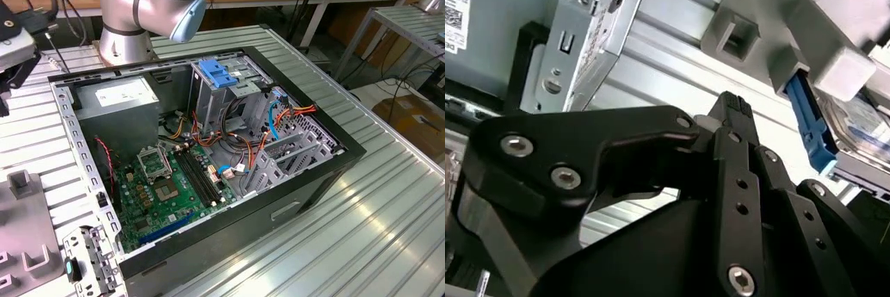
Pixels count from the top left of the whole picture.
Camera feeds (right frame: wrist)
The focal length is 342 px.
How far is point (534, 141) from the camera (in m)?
0.076
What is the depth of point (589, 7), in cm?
15.3
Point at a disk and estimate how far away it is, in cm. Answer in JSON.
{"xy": [864, 132], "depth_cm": 25.9}
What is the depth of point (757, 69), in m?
0.348
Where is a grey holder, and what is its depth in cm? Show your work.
Pixel: (827, 62)
Edge pixels: (807, 64), (841, 31)
Span in pixels = √((841 - 807)² + (64 - 31)²) = 47 px
Real span ≈ 2.8 cm
Distance from the camera = focal length × real span / span in pixels = 342 × 2.8 / 47 = 20.4 cm
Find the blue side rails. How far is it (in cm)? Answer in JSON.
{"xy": [809, 119], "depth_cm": 25.5}
